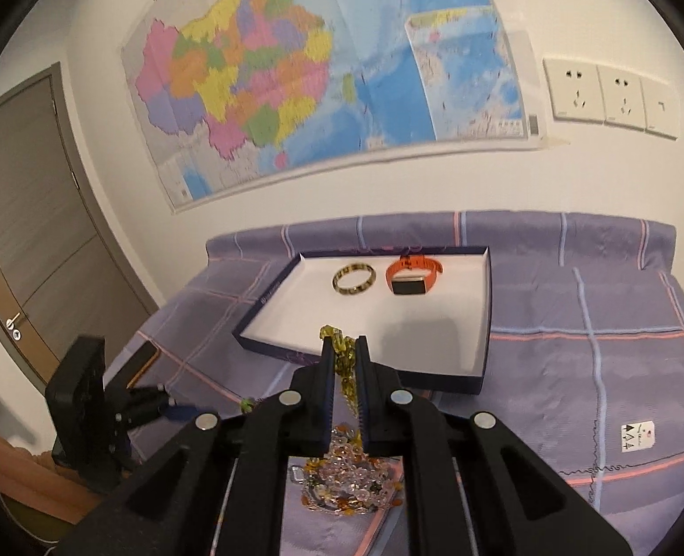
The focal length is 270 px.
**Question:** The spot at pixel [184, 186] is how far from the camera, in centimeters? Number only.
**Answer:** 64.8

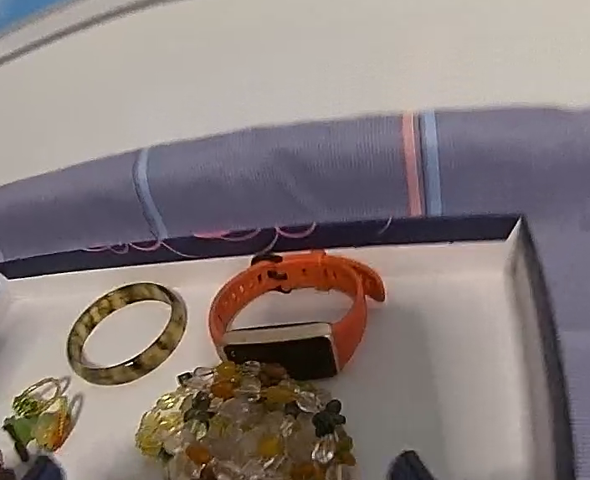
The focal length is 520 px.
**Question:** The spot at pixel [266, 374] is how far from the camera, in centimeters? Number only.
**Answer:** 18.3

